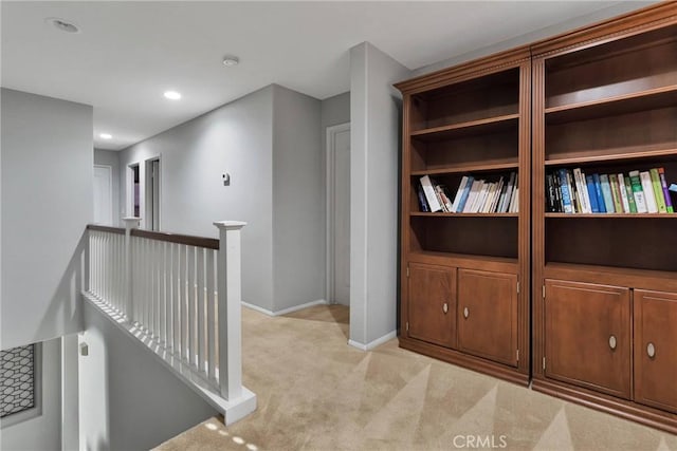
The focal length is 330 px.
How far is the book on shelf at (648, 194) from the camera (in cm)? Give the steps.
Endpoints: (644, 171), (653, 213)
Real size ~ 23.0 cm
Size in pixels = sqrt((653 - 644)**2 + (213 - 171)**2) = 43 px
Depth = focal length * real size / size in pixels = 330 * 23.0 / 43 = 176.5 cm
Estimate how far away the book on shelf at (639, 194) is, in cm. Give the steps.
Endpoints: (633, 171), (642, 213)
Real size ~ 23.4 cm
Size in pixels = sqrt((642 - 633)**2 + (213 - 171)**2) = 43 px
Depth = focal length * real size / size in pixels = 330 * 23.4 / 43 = 179.6 cm
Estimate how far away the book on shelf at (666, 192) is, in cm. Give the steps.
Endpoints: (663, 167), (673, 212)
Real size ~ 24.4 cm
Size in pixels = sqrt((673 - 663)**2 + (212 - 167)**2) = 46 px
Depth = focal length * real size / size in pixels = 330 * 24.4 / 46 = 175.0 cm
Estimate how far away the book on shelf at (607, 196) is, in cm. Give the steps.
Endpoints: (603, 174), (611, 213)
Real size ~ 22.8 cm
Size in pixels = sqrt((611 - 603)**2 + (213 - 174)**2) = 40 px
Depth = focal length * real size / size in pixels = 330 * 22.8 / 40 = 188.1 cm
